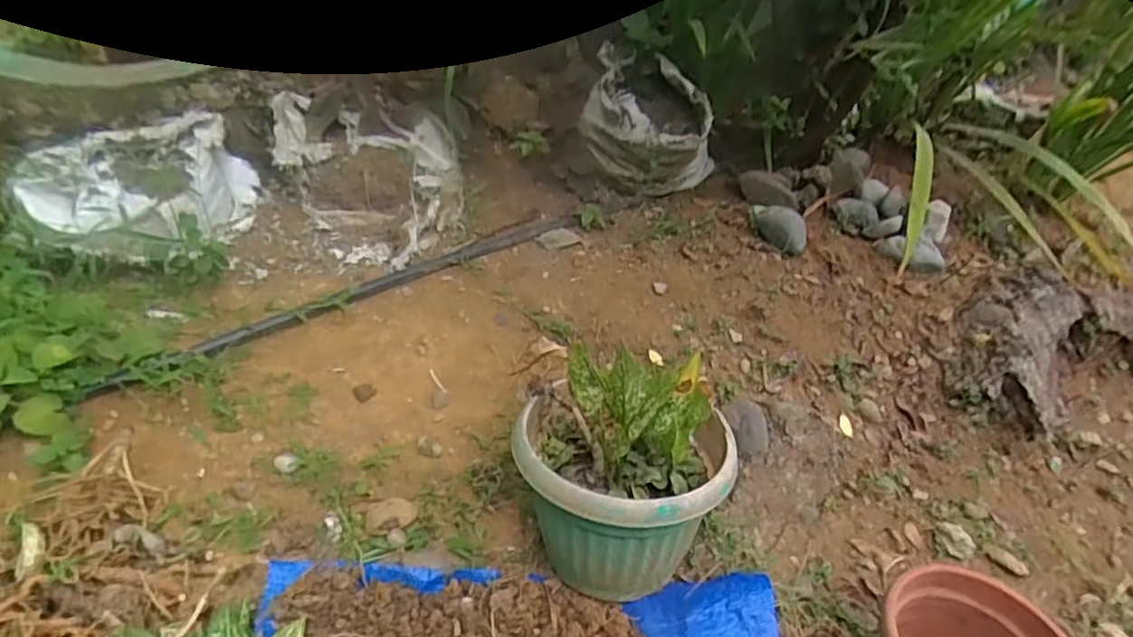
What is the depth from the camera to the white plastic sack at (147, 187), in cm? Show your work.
Edge pixels: (16, 213), (250, 165)
True span parallel to the image plane ≈ 37.3 cm
Span in pixels = sqrt((250 - 16)^2 + (213 - 165)^2) = 239 px
Focal length ≈ 660 px
Depth = focal length * true span / span in pixels = 660 * 37.3 / 239 = 103.0 cm
